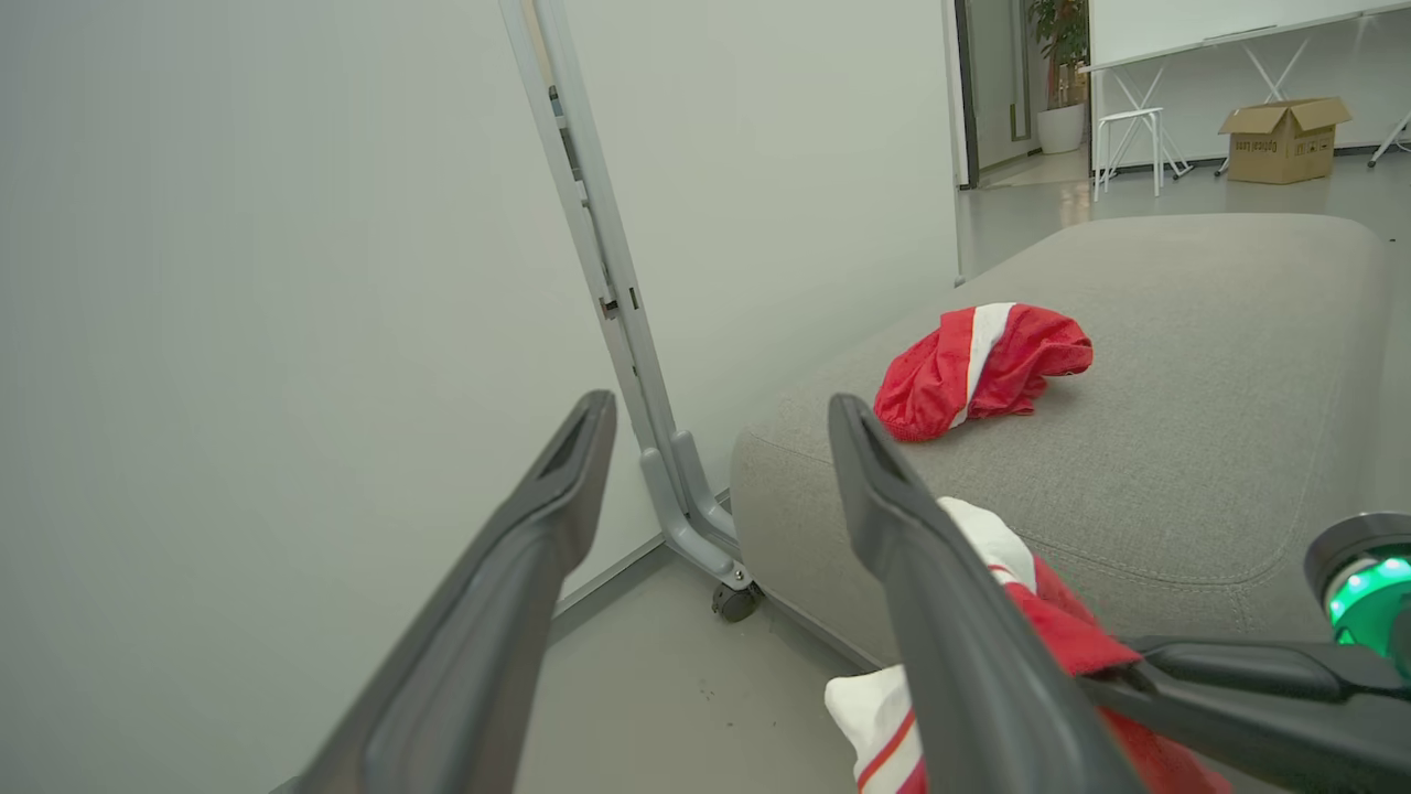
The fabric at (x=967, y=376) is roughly 11.1 centimeters across.
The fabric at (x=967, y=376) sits 49.9 centimeters from the camera.
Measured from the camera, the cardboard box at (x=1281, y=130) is 237.7 centimeters away.
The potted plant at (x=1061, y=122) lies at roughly 433.6 centimeters from the camera.
